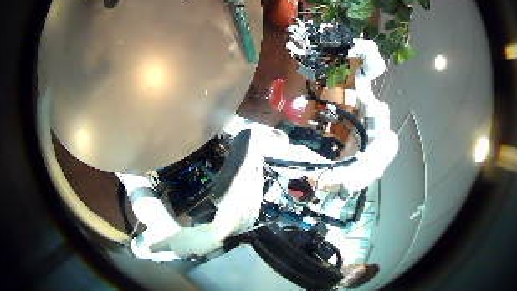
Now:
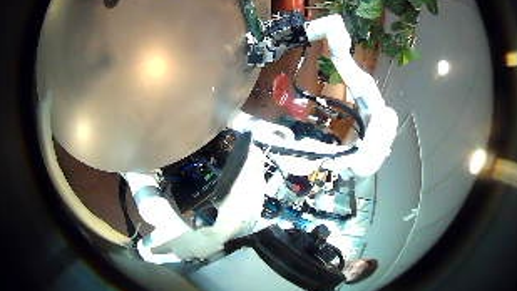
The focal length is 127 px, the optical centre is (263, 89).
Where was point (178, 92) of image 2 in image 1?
[173, 95]
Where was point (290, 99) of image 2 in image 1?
[288, 104]
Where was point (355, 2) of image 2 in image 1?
[345, 4]
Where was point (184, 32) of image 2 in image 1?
[179, 38]
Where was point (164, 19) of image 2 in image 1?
[160, 25]
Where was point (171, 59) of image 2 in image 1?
[167, 63]
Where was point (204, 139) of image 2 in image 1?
[202, 140]
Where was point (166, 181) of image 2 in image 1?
[162, 185]
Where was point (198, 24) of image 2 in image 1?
[192, 30]
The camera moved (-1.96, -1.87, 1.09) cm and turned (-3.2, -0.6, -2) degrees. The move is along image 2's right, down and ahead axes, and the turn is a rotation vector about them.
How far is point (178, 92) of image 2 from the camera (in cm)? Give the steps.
Same point in image 1: (173, 95)
Lens distortion: too large to triangulate
Depth by eye ≈ 29.9 cm
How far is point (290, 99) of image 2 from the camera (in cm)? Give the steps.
Same point in image 1: (288, 104)
Lens distortion: small
With the camera's turn undone = (288, 104) rotated by (3.2, 0.6, 2) degrees = (289, 98)
Shift in x = 289 − 290 = -1 px, too small to triangulate
Depth by eye ≈ 177.8 cm
